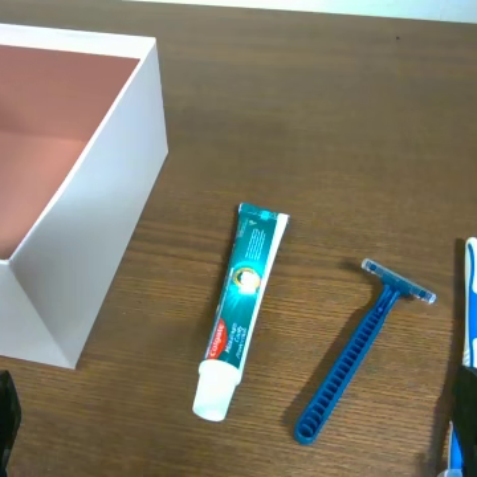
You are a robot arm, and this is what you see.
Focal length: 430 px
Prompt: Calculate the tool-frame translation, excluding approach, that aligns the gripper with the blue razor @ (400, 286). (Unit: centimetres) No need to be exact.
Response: 10 right, then 6 down

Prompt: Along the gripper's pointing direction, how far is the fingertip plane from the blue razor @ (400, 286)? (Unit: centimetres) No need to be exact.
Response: 15

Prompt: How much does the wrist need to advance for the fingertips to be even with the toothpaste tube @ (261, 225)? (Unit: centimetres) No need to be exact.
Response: 19

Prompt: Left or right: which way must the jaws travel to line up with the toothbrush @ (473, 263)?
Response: right

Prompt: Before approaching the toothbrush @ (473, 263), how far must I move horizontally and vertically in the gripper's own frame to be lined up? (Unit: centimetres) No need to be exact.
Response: 15 right, then 5 down

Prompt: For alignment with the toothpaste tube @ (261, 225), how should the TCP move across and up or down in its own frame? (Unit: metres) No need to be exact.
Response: 0.02 right, then 0.04 down

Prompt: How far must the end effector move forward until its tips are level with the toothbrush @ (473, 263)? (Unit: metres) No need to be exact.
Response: 0.16

